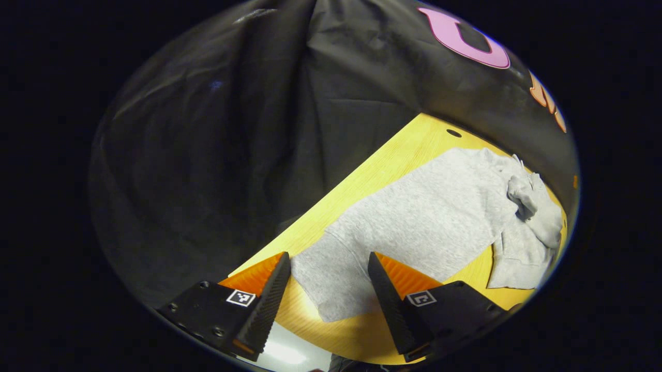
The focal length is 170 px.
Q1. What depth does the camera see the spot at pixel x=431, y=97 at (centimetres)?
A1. Approx. 41.5 cm.

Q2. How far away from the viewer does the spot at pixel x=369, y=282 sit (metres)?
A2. Approx. 0.123 m.

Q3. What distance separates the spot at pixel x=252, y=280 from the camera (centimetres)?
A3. Approx. 8.8 cm.

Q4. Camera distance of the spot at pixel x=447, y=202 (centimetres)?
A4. Approx. 18.6 cm.

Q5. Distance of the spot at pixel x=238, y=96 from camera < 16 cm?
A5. No.

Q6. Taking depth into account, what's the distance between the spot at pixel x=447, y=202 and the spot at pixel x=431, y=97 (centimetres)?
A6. Approx. 48.9 cm.

